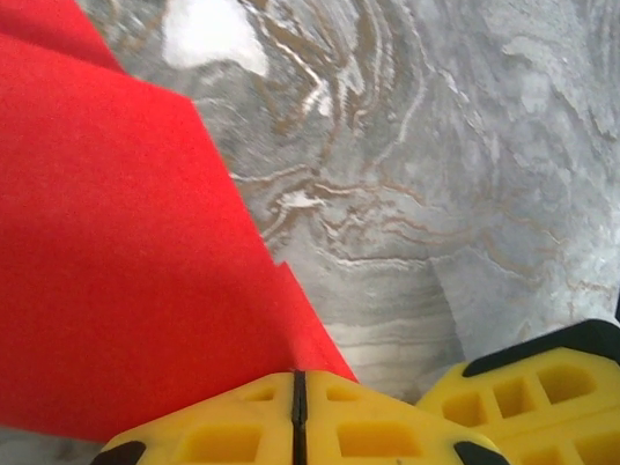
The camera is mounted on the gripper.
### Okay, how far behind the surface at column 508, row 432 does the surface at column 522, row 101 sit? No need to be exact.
0.06 m

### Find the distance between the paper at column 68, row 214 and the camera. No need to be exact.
0.06 m

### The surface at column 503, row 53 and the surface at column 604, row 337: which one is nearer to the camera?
the surface at column 604, row 337

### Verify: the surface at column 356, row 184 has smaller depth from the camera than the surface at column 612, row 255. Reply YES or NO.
YES

